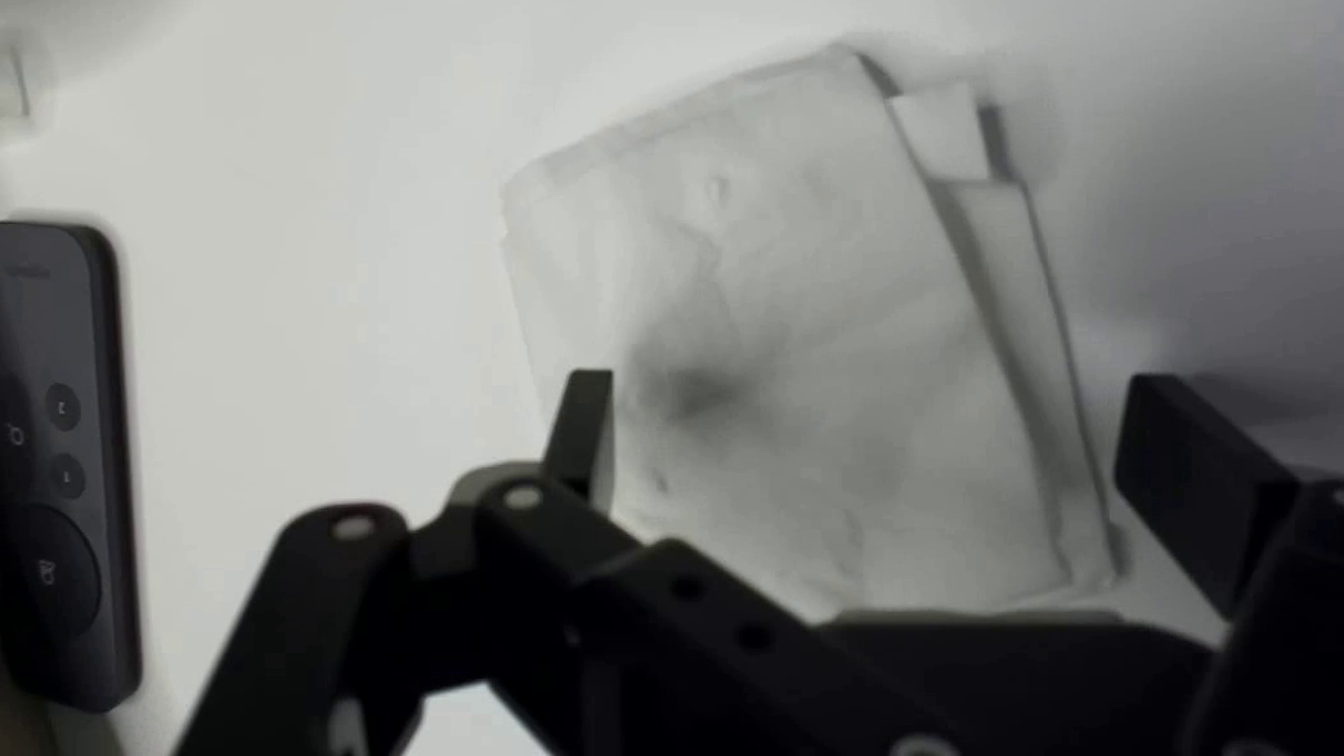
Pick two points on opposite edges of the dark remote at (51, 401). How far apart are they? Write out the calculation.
Physical size ≈ 14.3 cm
Edge pixels: (39, 222), (73, 707)
Size in pixels = √((73 − 39)² + (707 − 222)²) = 486 px
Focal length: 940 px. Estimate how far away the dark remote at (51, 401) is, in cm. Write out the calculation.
Distance from the camera = focal length × physical size / size in pixels = 940 × 14.3 / 486 = 27.7 cm
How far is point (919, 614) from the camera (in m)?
0.099
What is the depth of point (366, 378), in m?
0.235
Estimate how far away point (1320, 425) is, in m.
0.166
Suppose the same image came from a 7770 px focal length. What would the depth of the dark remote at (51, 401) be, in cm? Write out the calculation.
Distance from the camera = focal length × physical size / size in pixels = 7770 × 14.3 / 486 = 228.6 cm
